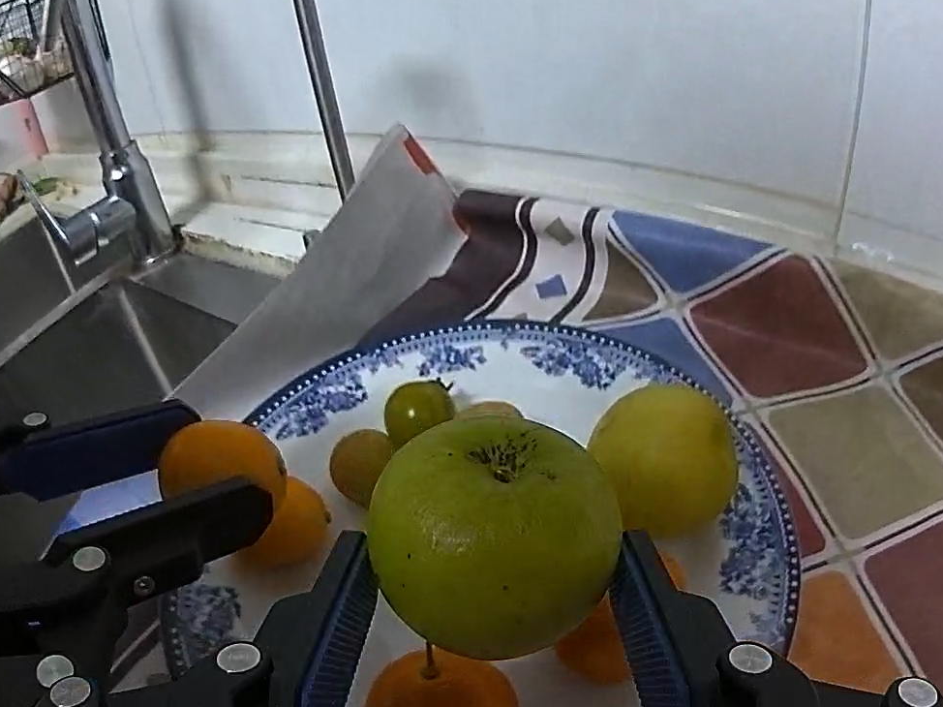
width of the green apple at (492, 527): 5 cm.
